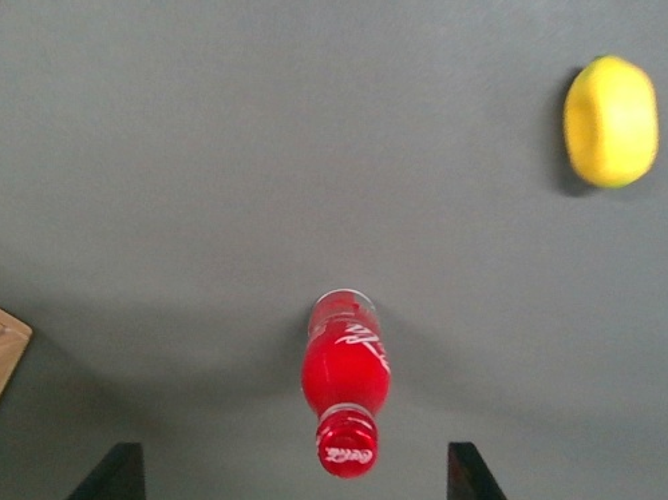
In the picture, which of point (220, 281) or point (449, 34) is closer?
point (449, 34)

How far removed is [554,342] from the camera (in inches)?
15.84

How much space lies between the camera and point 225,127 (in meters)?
0.367

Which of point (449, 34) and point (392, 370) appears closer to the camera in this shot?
point (449, 34)

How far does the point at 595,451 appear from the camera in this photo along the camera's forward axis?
0.421m

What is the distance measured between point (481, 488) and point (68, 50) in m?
0.377

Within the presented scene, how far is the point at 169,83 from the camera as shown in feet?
1.183

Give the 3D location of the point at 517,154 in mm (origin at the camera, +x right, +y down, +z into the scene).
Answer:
(131, -68, 375)

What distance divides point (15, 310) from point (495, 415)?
387 mm

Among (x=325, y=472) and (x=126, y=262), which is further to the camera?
(x=325, y=472)

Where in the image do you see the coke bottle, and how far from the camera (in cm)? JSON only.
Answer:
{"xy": [347, 380], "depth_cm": 26.3}

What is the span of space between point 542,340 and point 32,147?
40.7cm

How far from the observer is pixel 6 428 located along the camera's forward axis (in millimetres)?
404

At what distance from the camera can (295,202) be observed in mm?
377

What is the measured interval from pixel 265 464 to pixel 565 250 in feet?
0.954

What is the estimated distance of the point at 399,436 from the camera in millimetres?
413

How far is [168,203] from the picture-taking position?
1.230 ft

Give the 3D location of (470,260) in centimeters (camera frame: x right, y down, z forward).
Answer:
(10.2, 0.8, 38.9)
